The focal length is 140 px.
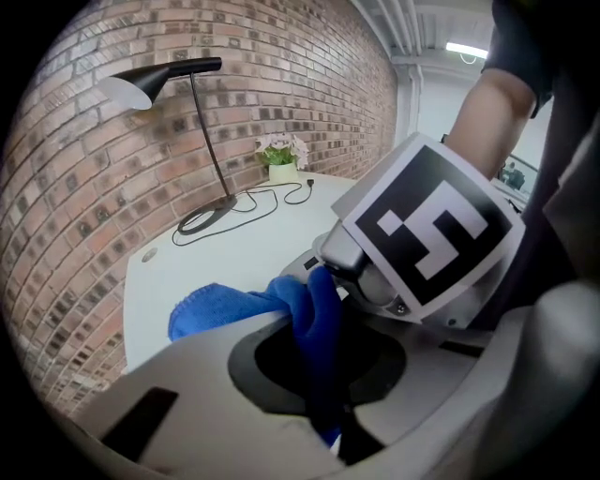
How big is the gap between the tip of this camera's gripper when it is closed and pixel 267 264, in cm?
14.7

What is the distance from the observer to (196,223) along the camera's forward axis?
344 mm

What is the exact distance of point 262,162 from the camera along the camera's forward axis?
544 mm

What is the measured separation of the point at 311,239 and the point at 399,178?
22.5 centimetres

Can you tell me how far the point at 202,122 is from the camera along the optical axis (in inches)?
10.48

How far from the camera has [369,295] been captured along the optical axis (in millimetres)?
82

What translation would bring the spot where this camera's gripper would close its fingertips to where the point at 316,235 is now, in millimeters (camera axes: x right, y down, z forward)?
(1, -50, 175)

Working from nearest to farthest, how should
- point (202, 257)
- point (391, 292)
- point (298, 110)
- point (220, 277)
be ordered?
point (391, 292) < point (220, 277) < point (202, 257) < point (298, 110)

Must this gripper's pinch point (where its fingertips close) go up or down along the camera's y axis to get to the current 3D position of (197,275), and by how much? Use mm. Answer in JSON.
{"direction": "down", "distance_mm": 23}

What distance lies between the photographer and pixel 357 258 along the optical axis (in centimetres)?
7.4

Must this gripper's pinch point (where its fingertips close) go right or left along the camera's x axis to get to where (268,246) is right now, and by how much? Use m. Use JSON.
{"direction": "left", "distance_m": 0.093}

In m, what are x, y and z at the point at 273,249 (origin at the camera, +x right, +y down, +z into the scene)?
(-0.073, 0.030, 0.259)

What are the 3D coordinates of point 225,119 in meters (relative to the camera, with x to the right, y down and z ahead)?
(-0.298, -0.394, 0.360)

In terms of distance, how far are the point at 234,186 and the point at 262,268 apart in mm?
425

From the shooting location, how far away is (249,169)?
1.703 ft

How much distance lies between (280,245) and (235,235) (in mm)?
118

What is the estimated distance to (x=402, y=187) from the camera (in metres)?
0.058

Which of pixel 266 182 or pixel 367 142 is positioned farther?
pixel 367 142

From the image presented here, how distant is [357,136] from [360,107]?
11.48 inches

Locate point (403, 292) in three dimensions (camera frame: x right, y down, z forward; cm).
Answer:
(4.3, 2.8, 5.8)

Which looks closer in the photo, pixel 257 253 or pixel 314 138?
pixel 257 253

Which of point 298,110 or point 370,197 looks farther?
point 298,110

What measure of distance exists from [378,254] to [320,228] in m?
0.240

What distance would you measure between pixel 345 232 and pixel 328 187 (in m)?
0.444

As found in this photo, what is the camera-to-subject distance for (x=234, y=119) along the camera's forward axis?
38.5 centimetres

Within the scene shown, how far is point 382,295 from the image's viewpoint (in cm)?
7.6

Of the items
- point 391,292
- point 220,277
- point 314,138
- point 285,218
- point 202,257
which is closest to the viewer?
point 391,292
